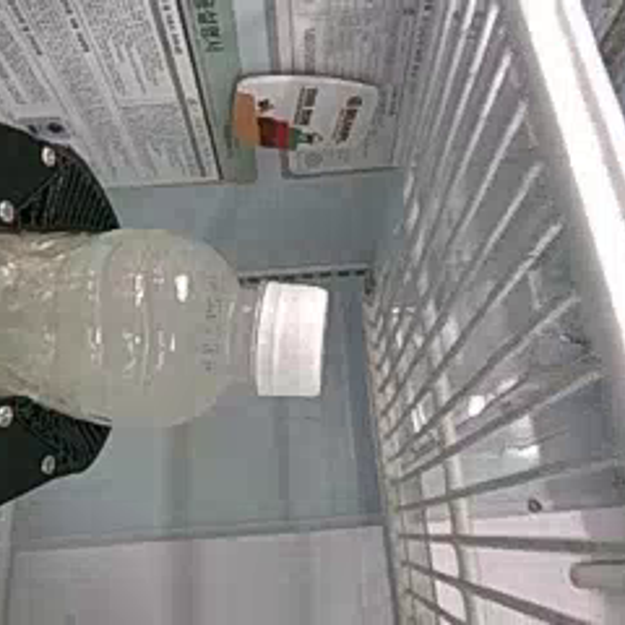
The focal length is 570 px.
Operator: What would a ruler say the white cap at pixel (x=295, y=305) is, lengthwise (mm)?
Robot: Around 29mm, longest side.
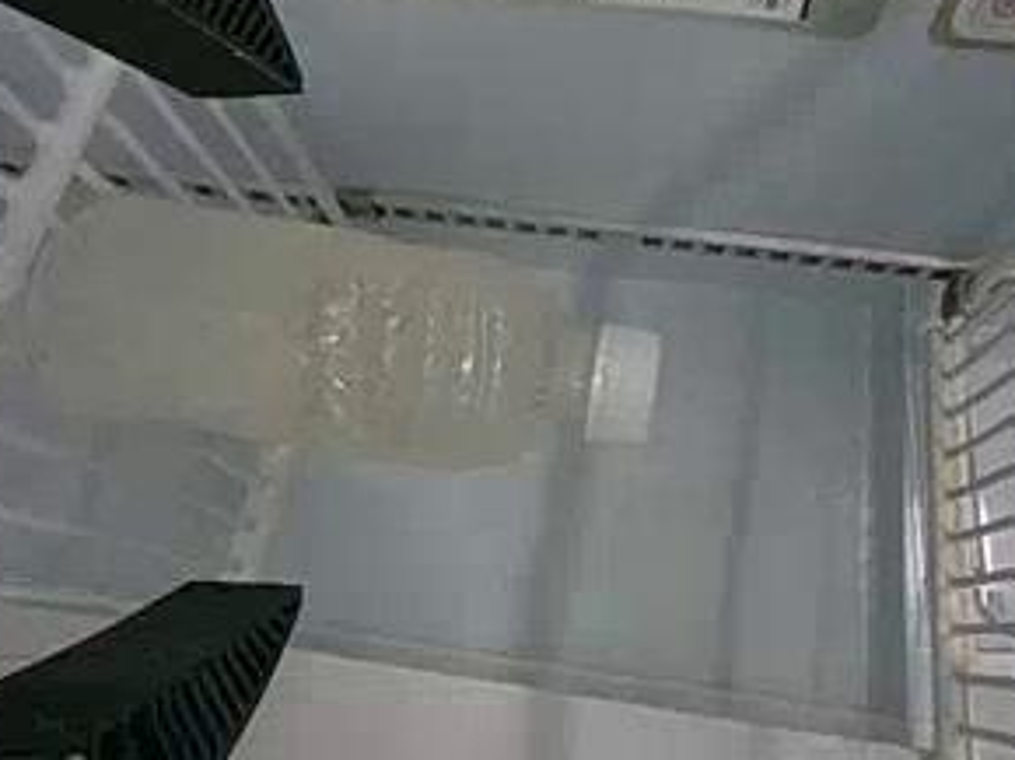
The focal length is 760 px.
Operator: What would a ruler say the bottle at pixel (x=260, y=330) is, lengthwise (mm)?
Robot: Around 150mm, longest side.
